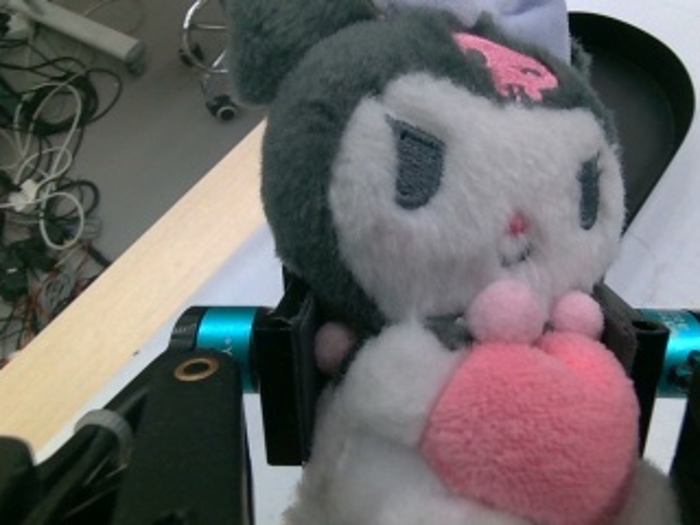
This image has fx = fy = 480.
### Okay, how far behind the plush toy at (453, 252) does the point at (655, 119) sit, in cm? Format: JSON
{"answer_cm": 25.6}

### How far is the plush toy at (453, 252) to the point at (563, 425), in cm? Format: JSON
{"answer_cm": 2.8}

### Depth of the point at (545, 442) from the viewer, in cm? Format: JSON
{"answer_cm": 5.8}

